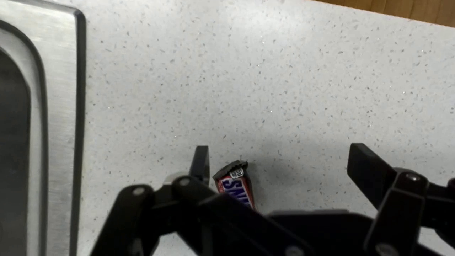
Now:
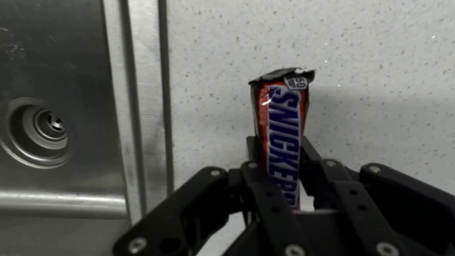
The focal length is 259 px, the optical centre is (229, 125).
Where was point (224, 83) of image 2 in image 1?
hidden
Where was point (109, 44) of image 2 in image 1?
[28, 190]
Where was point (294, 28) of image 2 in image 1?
hidden
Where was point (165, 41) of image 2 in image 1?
[77, 192]
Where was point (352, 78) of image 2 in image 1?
hidden
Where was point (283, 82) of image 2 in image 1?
moved
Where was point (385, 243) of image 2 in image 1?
on the gripper
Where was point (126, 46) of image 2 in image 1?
[42, 193]
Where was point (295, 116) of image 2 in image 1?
moved
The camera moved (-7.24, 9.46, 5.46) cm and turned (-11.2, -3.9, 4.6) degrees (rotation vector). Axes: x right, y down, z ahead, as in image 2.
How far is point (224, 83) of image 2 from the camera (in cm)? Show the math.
Match in image 1: hidden, so can't triangulate
Depth: about 23.0 cm
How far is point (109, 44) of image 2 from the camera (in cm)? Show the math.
Match in image 1: (28, 190)
Lens distortion: small
Without the rotation = (28, 190) rotated by (11.2, 3.9, -4.6) degrees = (64, 150)
Parallax in y = 150 - 44 = 106 px
Pixels from centre = 150 - 125 = 25 px
Depth = (focal length * move down - pixels from centre * move ahead) / parallax = (259 * 9.46 - 25 * 5.46) / 106 = (2450.14 - 136.5) / 106 = 2313.64 / 106 = 21.8 cm
